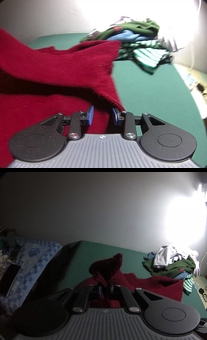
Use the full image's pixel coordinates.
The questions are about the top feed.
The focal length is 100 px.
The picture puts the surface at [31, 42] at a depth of 0.572 m.
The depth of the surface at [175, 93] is 0.222 m.
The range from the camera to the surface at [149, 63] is 0.267 m.
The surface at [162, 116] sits 0.176 m from the camera.
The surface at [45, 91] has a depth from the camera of 0.163 m.
